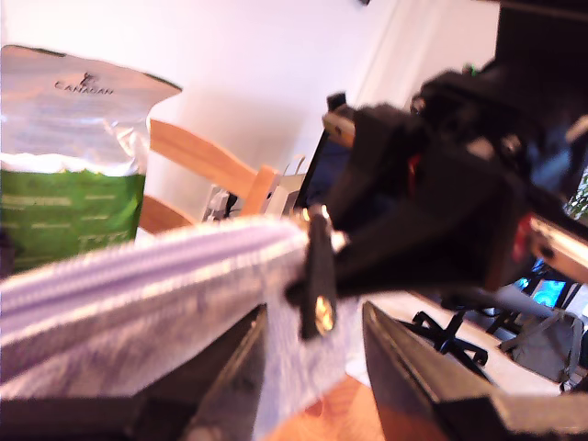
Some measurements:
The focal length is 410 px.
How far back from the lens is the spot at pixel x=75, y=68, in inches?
About 16.5 inches.

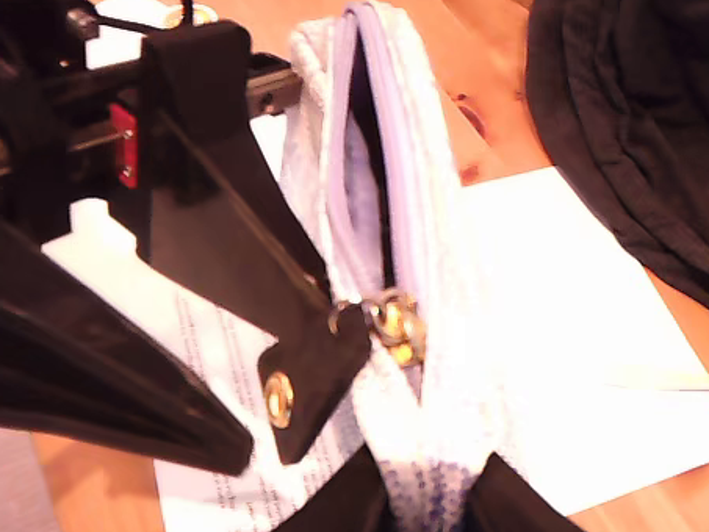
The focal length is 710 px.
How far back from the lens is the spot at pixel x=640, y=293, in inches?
About 16.4 inches.

